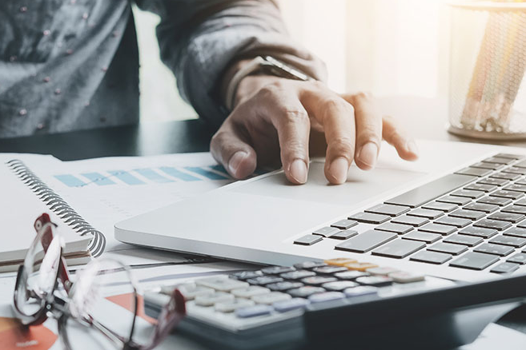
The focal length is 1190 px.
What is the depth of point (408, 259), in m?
0.57
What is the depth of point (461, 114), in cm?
92.3
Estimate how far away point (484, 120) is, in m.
0.90
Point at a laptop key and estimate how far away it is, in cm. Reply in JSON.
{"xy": [430, 190], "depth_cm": 68.7}
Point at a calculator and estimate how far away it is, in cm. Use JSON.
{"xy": [340, 307], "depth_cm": 47.3}
